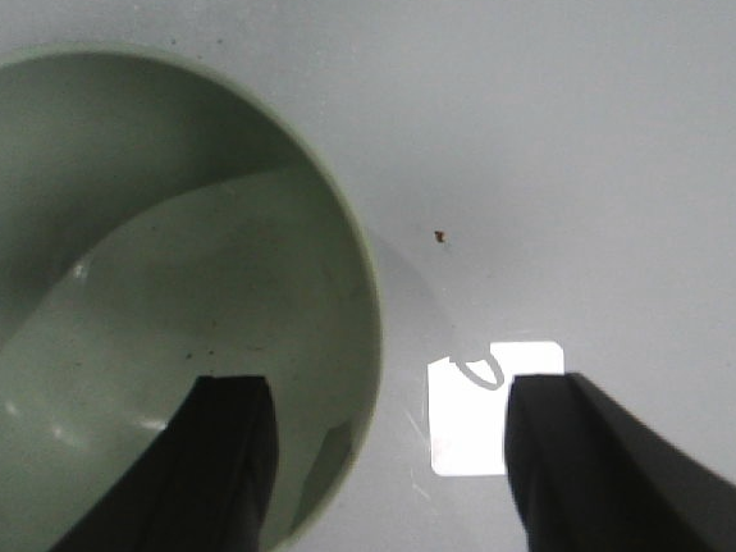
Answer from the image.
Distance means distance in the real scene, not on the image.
The estimated distance from the spot at pixel [274, 366] to the spot at pixel [144, 219] is 2.6 inches.
The z-distance from the camera to the spot at pixel [144, 219] is 8.2 inches.
The estimated depth of the spot at pixel [442, 167] from the camera is 8.2 inches.
In camera coordinates, the spot at pixel [435, 475] has a depth of 8.5 inches.
